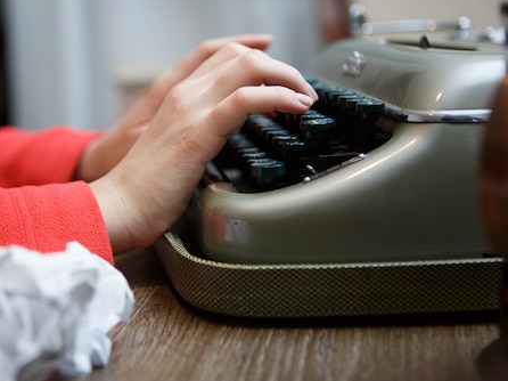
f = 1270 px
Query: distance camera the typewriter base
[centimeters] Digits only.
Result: 70.9
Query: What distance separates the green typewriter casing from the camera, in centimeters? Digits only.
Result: 72.4
